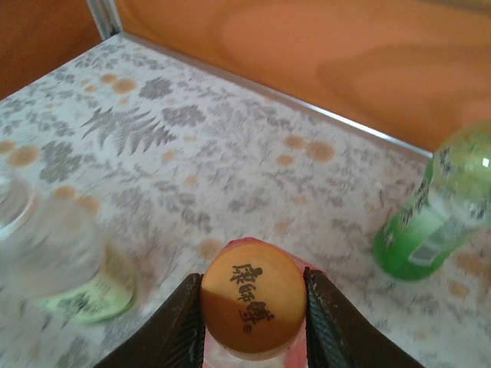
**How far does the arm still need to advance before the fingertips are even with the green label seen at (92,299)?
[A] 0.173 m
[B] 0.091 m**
B

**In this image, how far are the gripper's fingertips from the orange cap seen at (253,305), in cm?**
1.6 cm

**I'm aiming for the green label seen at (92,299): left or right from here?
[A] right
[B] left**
B

